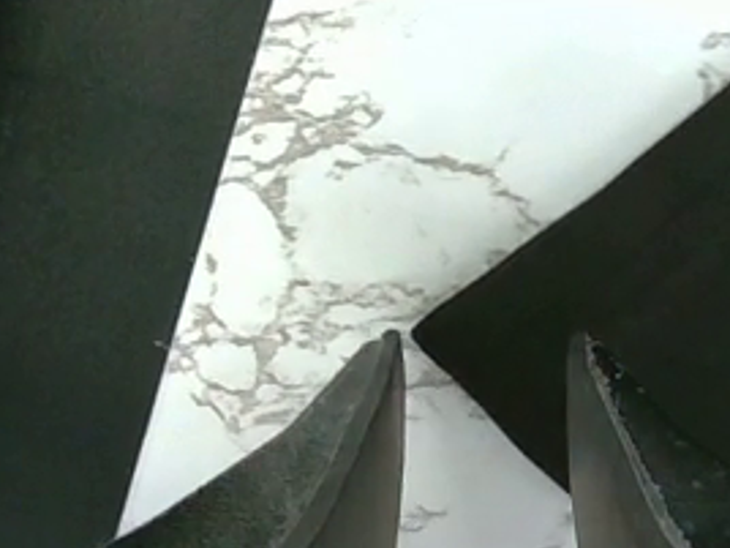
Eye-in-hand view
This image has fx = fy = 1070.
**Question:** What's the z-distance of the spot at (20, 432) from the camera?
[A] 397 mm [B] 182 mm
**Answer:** B

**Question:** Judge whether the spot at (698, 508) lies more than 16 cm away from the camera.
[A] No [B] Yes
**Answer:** A

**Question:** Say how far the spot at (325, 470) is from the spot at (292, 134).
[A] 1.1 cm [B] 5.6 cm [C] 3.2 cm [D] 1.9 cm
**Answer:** B

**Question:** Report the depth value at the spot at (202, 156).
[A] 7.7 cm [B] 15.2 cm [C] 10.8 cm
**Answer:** B

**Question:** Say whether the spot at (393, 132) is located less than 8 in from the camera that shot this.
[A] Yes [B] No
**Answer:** A

